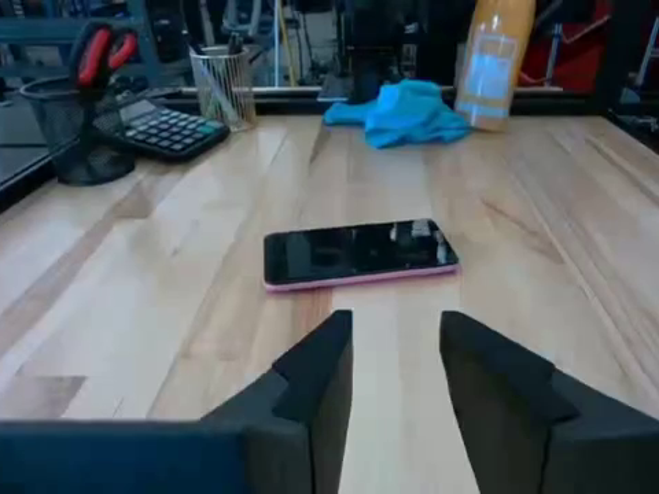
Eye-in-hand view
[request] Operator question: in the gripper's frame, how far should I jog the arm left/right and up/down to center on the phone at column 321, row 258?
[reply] Left 1.6 inches, down 2.9 inches.
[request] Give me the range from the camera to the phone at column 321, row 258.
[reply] Approximately 14.3 inches.
